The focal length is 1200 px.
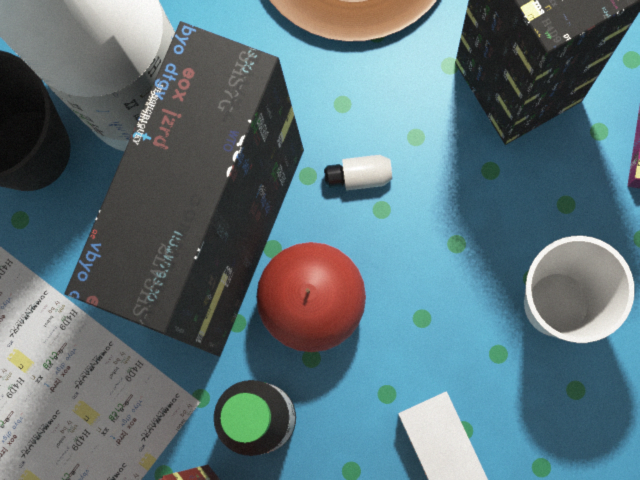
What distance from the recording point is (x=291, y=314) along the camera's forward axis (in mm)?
793

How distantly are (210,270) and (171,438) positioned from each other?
205mm

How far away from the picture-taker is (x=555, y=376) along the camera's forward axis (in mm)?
844

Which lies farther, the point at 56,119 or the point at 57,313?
the point at 57,313

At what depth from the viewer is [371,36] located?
2.861 ft

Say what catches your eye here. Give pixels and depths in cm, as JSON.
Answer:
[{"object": "cup", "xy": [578, 290], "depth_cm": 84.8}, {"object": "bottle", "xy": [254, 418], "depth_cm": 73.8}]

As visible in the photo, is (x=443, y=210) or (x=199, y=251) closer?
(x=199, y=251)

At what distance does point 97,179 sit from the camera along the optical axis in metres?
0.881

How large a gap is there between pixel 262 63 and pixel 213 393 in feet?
0.956

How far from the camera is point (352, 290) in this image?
0.801 m

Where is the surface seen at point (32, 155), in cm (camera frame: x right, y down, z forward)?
(-18.6, -5.5, 77.7)

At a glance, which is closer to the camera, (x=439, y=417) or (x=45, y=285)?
(x=439, y=417)

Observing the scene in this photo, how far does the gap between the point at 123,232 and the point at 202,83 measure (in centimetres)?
9.1

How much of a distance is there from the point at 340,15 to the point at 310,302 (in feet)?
0.739

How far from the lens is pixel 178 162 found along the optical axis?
0.645m

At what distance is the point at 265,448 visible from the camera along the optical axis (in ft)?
2.508

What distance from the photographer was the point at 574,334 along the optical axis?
79.8 cm

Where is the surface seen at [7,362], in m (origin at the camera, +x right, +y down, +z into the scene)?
(-0.225, 0.088, 0.864)
